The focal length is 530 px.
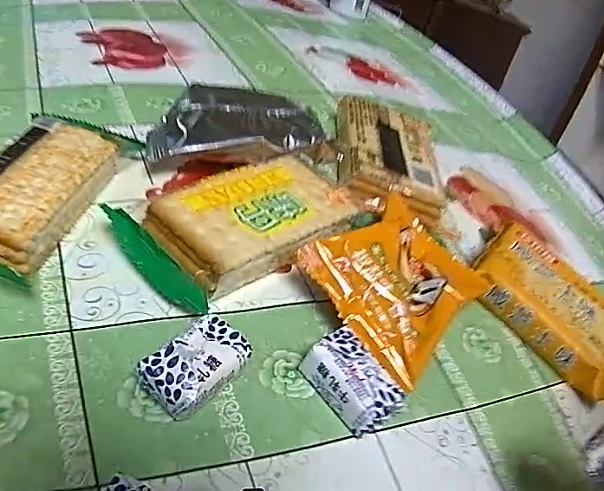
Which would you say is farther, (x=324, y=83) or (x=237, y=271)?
(x=324, y=83)

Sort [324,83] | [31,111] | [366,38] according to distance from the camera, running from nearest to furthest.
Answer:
[31,111]
[324,83]
[366,38]

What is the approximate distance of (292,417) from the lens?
17.1 cm

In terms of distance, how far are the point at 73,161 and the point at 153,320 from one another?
0.08 metres

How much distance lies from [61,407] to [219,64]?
0.30 metres

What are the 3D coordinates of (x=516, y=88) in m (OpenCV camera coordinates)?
(0.730, -0.540, 1.628)

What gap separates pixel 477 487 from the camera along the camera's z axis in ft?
0.57

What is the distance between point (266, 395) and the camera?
0.17 m

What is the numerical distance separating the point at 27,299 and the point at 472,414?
177mm

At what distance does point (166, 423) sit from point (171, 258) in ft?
0.20

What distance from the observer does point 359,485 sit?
16.0 centimetres

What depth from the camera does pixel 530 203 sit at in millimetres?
374

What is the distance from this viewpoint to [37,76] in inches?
11.95

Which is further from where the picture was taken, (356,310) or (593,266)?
(593,266)

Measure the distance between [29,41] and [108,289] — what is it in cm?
27.0

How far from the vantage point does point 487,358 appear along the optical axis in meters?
0.23

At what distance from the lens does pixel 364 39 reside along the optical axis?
1.809 ft

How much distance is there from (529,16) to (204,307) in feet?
5.74

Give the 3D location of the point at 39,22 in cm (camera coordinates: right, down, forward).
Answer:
(-20.0, -19.9, 38.4)

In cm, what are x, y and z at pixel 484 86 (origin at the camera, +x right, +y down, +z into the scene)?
(19.4, -16.8, 51.7)

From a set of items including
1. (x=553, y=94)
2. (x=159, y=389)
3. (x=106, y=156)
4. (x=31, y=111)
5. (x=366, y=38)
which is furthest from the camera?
(x=553, y=94)

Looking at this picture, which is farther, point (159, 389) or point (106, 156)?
point (106, 156)

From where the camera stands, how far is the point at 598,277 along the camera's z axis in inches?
13.18
